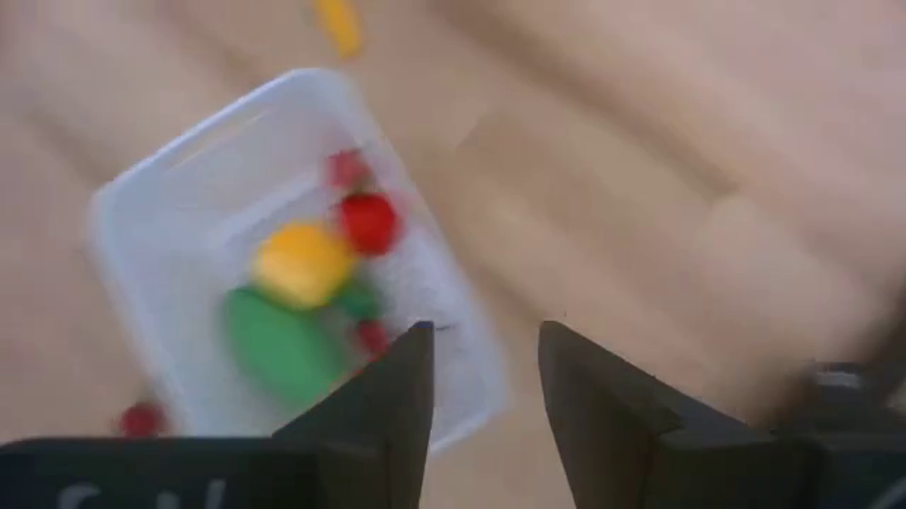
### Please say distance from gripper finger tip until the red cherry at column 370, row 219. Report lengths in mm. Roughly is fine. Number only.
201

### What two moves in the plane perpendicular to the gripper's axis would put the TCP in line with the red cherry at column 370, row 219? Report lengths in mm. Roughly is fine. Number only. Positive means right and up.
[-62, -25]

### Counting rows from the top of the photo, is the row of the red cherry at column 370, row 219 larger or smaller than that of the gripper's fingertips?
smaller

